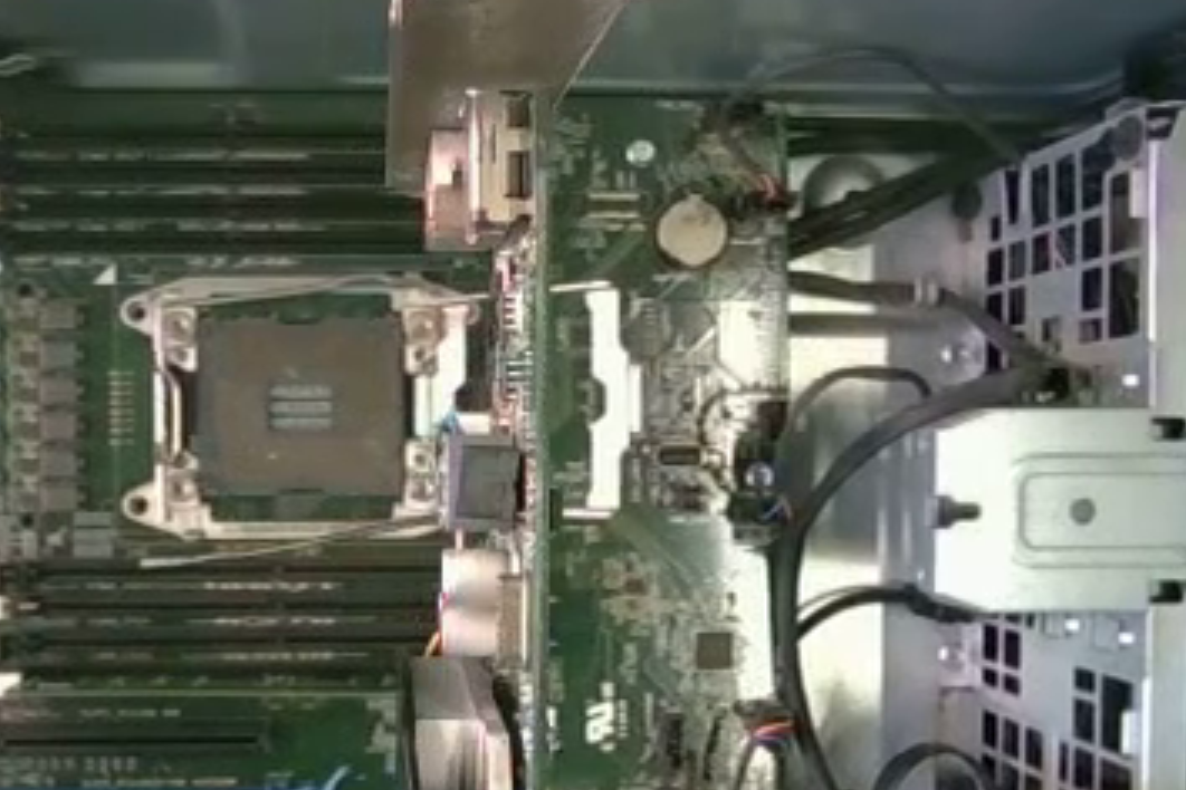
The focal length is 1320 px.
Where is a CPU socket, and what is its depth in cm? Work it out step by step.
Pixel: (299, 386)
Endpoints: (155, 406), (450, 406)
Size in pixels = 450 - 155 = 295 px
Actual size ≈ 8.4 cm
Depth = focal length · actual size / size in pixels = 1320 · 8.4 / 295 = 37.6 cm
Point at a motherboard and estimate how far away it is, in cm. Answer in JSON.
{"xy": [122, 443], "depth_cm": 38.1}
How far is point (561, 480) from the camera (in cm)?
38.9
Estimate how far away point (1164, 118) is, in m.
0.315
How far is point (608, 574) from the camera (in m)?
0.388
